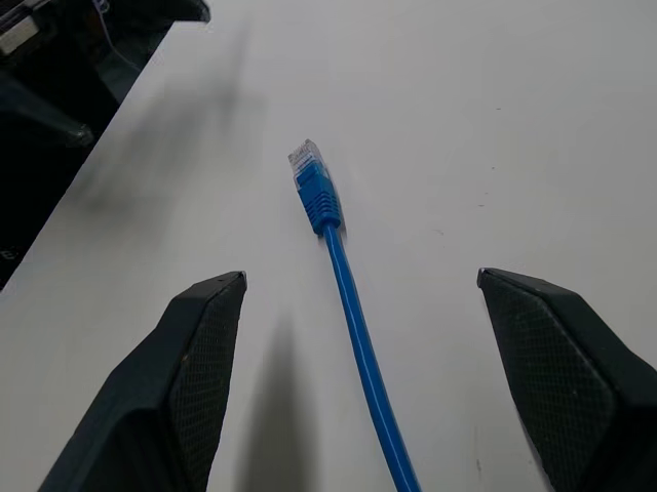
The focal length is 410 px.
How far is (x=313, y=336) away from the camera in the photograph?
0.405 ft

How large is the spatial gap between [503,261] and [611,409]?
0.238ft

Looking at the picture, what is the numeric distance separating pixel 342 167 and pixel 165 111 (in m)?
0.129

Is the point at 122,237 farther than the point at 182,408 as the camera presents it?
Yes

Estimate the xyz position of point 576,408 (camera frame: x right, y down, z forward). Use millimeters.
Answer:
(41, 27, 65)

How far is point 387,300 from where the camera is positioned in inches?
4.96

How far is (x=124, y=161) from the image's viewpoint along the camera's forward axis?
213mm

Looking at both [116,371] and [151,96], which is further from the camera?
[151,96]

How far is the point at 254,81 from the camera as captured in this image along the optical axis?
0.796 feet

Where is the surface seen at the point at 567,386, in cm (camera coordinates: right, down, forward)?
(4.1, 2.4, 6.7)

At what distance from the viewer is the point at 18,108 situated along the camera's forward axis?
0.406 feet

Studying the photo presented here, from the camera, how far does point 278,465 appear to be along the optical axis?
10.2 cm

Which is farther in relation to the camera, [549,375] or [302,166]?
[302,166]

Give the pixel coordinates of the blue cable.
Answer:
(344, 297)

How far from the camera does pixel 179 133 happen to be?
0.220 meters

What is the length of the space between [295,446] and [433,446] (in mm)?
35

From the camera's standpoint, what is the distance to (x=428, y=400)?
0.338 ft
